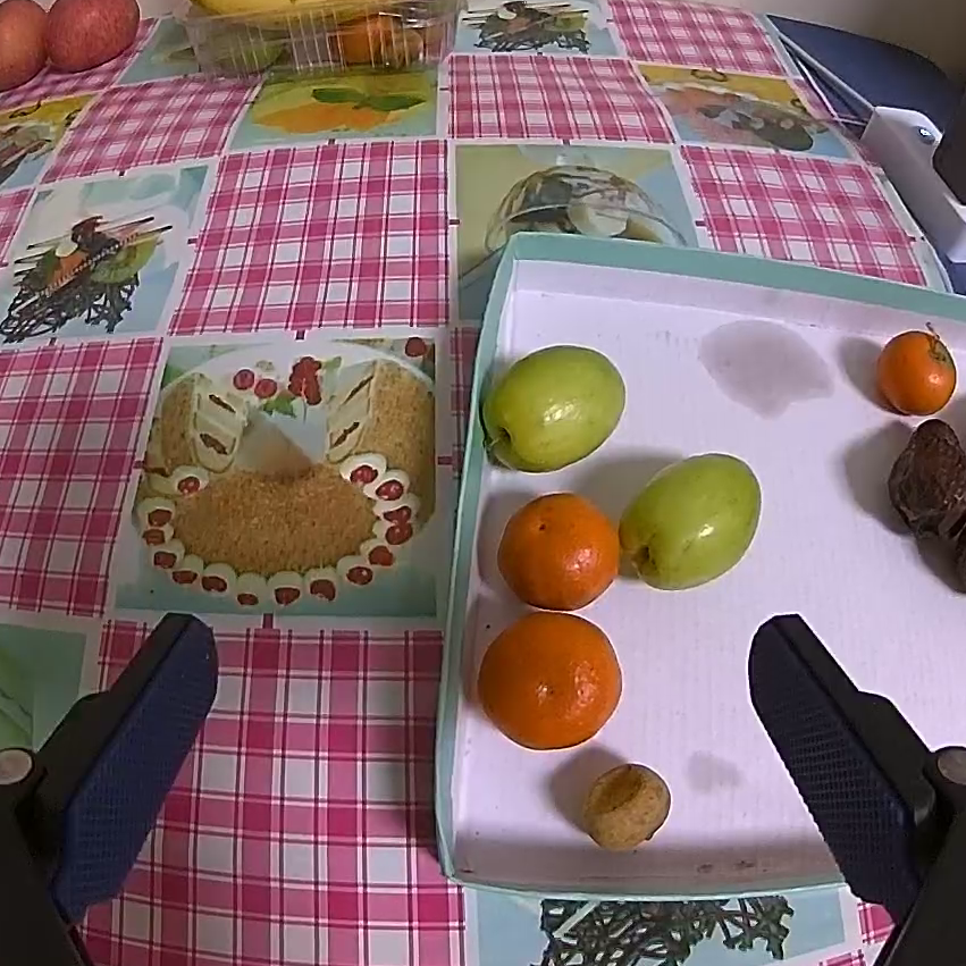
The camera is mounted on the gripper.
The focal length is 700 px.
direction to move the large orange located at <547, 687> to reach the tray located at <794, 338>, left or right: right
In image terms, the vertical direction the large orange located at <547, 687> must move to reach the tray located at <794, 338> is up.
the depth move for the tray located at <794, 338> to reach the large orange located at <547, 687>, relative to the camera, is closer
